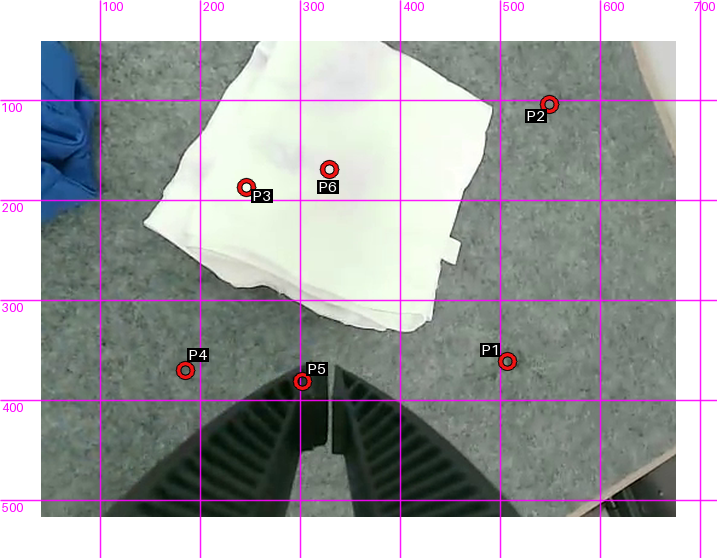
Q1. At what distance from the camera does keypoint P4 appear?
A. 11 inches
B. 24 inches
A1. A.

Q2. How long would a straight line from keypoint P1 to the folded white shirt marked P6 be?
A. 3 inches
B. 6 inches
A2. B.

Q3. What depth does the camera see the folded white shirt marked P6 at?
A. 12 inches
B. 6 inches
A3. A.

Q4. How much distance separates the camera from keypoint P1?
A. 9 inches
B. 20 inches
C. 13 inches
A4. C.

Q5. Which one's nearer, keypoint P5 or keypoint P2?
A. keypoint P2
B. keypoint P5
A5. B.

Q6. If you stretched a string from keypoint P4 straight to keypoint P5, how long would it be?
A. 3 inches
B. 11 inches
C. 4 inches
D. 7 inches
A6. D.

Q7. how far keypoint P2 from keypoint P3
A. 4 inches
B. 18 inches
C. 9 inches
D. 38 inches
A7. C.

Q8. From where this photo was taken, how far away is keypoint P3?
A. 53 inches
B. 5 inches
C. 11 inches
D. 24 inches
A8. C.

